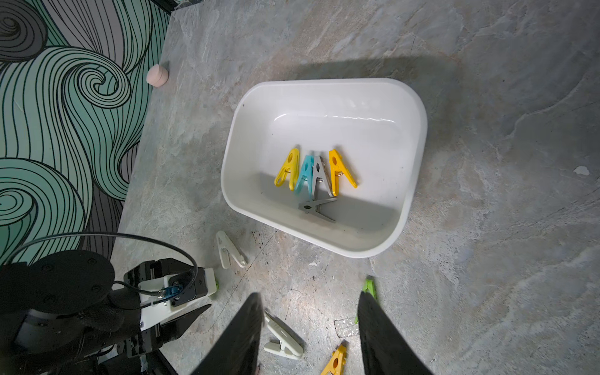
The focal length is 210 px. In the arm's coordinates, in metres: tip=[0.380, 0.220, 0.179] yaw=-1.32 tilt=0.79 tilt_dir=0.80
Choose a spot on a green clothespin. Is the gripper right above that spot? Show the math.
Green clothespin: at (369, 283)
Spot straight below the gripper: (377, 258)
Error right in the picture ≈ -0.009 m
Error up in the picture ≈ -0.026 m
Picture right, in the arm's axes = (cos(yaw), sin(yaw)) = (cos(-1.32), sin(-1.32)) = (0.248, -0.969)
Picture up, in the arm's axes = (-sin(yaw), cos(yaw)) = (0.969, 0.248)
Move = error right × picture right + error up × picture up = -0.009 × (0.248, -0.969) + (-0.026) × (0.969, 0.248) = (-0.027, 0.002) m
Goal = tip + move = (0.380, 0.220) + (-0.027, 0.002) = (0.353, 0.222) m
Distance to move = √((-0.027)² + 0.002²) = 0.027 m
Lined up (within 0.02 m)? 0.027 ≥ 0.02, so no
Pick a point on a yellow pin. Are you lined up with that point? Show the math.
Yellow pin: at (290, 167)
Spot straight below the gripper: (377, 258)
Error right in the picture ≈ -0.111 m
Error up in the picture ≈ 0.112 m
Picture right, in the arm's axes = (cos(yaw), sin(yaw)) = (cos(-1.32), sin(-1.32)) = (0.248, -0.969)
Picture up, in the arm's axes = (-sin(yaw), cos(yaw)) = (0.969, 0.248)
Move = error right × picture right + error up × picture up = -0.111 × (0.248, -0.969) + 0.112 × (0.969, 0.248) = (0.081, 0.135) m
Goal = tip + move = (0.380, 0.220) + (0.081, 0.135) = (0.461, 0.355) m
Distance to move = √(0.081² + 0.135²) = 0.157 m
Lined up (within 0.02 m)? 0.157 ≥ 0.02, so no
